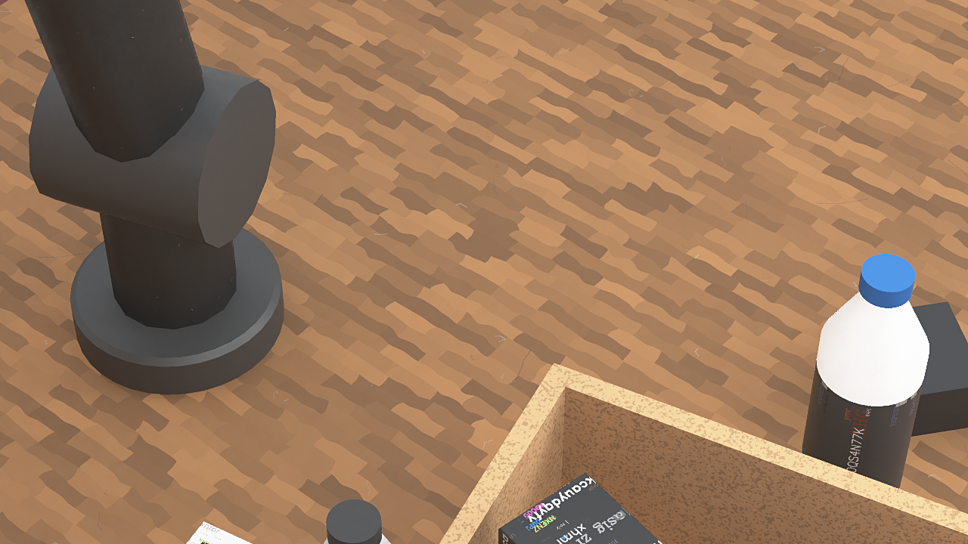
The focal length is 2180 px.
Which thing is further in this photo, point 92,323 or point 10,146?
point 10,146

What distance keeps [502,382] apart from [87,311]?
0.273 m

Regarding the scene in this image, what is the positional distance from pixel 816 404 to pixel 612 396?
0.417 ft

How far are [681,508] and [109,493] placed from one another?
0.356 meters

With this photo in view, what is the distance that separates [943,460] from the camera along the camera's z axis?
1373mm

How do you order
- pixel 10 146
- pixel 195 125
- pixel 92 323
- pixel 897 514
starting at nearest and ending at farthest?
pixel 897 514, pixel 195 125, pixel 92 323, pixel 10 146

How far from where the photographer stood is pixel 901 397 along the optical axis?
125.1 cm

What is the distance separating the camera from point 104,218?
1.359 metres

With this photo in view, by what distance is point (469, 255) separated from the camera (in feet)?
4.917

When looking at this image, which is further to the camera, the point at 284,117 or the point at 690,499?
the point at 284,117

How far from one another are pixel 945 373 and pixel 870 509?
0.193 meters

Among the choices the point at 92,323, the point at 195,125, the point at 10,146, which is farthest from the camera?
the point at 10,146

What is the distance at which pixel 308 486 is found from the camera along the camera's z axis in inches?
53.45

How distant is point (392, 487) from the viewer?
1357 mm

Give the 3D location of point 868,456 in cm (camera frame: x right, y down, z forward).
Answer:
(22.7, 10.9, 128.5)

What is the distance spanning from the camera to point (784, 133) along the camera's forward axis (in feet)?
5.205

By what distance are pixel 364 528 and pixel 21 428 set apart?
315mm

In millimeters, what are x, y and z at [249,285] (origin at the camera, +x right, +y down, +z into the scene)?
(-154, 9, 1430)

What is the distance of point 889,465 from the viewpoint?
1.297 metres

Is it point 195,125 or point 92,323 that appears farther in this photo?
point 92,323

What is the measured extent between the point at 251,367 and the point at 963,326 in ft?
1.553

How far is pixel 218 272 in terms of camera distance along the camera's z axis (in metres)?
1.390

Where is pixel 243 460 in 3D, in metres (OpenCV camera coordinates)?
(-0.151, 0.119, 1.372)
